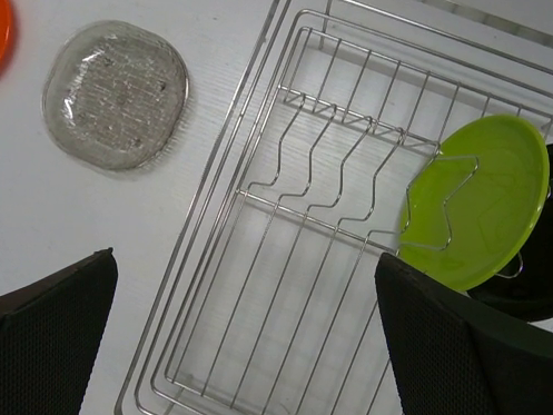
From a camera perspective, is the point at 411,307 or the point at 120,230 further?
the point at 120,230

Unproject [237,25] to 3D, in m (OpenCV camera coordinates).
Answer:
(-0.040, -0.188, 0.448)

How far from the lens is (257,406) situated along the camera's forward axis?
429mm

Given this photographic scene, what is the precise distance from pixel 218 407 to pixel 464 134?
34.8 cm

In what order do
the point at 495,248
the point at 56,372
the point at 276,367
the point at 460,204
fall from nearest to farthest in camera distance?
the point at 56,372 < the point at 495,248 < the point at 460,204 < the point at 276,367

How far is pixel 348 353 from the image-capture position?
16.79 inches

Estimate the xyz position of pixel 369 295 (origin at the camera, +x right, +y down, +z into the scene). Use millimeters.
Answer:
(91, 86, 429)

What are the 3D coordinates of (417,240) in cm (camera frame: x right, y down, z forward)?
(12.3, 2.9, 38.2)

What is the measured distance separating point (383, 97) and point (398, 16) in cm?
8.1

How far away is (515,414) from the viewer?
68 mm

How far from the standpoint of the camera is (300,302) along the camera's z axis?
43.2cm

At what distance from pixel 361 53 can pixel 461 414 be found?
1.336 ft

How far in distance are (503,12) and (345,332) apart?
1.153ft

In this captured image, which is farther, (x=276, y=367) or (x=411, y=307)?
(x=276, y=367)

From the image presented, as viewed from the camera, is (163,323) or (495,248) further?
(163,323)

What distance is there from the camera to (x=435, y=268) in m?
0.350

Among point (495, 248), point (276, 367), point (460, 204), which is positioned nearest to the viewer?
point (495, 248)

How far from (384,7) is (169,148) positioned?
0.851ft

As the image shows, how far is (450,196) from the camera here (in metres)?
0.368

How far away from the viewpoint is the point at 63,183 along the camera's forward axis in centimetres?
45.0

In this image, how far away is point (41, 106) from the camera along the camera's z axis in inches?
17.58

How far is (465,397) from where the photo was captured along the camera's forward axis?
0.276 ft

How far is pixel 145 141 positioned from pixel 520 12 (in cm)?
39.5
